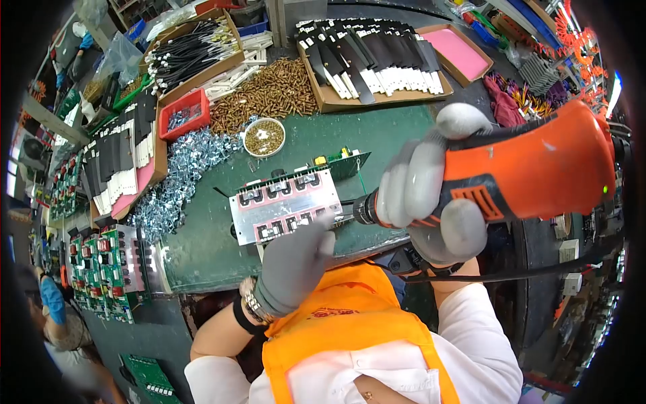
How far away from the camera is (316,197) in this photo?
319 millimetres

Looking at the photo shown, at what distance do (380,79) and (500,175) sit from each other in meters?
0.527

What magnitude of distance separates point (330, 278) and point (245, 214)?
10.55 inches

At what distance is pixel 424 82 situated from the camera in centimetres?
50.6

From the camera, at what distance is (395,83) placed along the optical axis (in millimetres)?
497

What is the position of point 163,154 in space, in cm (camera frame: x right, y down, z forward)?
(-39.1, -9.8, 38.9)

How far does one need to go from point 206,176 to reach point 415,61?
662 mm

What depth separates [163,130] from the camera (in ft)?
1.303

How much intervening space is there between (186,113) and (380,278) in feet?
2.193

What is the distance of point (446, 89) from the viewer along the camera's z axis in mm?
500

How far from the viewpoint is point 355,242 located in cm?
42.5

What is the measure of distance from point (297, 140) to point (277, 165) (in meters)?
0.075

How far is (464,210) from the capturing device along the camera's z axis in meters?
0.078

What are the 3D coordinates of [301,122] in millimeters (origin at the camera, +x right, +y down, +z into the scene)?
(-51, -172, 472)

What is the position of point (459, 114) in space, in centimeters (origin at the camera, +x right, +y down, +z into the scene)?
(6.4, -3.8, 7.6)

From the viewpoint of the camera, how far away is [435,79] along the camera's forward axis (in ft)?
1.661

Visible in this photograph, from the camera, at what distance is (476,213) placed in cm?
7.8
